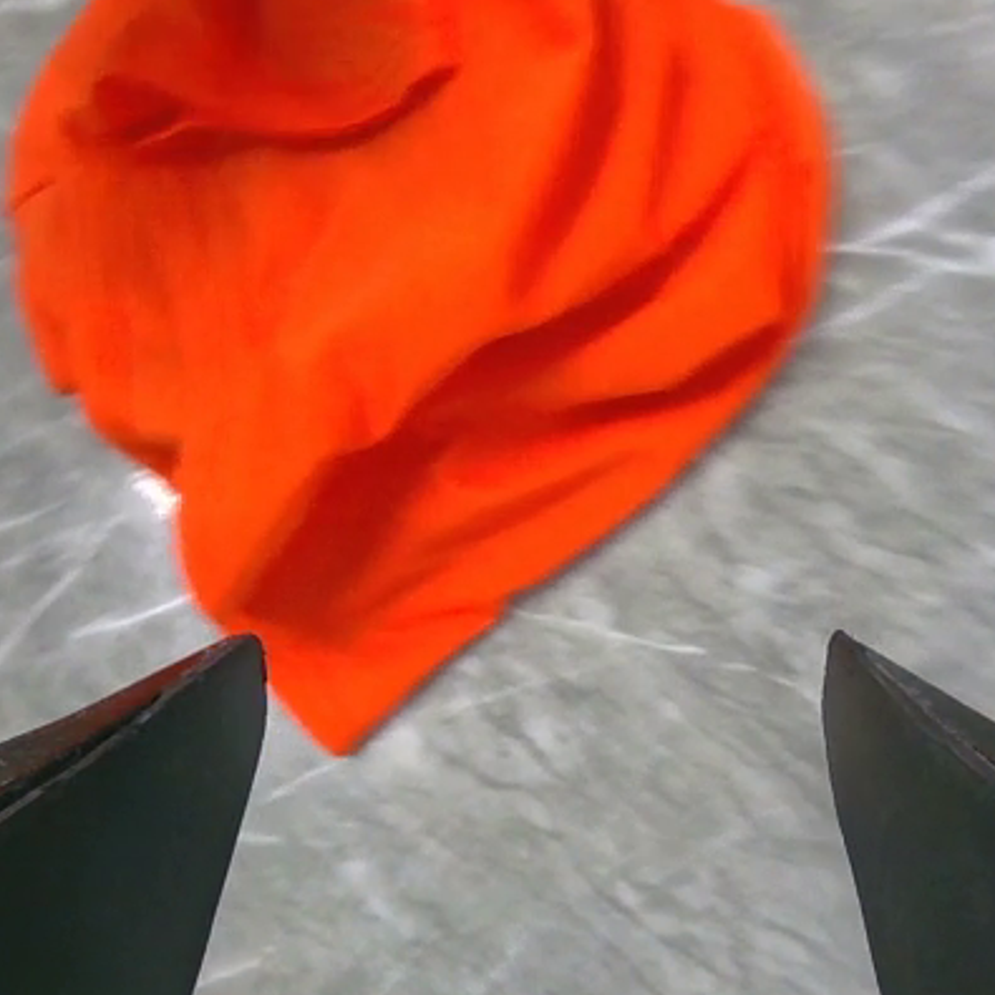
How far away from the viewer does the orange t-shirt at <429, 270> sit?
281 mm

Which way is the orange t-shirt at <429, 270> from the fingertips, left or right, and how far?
37 mm to the left

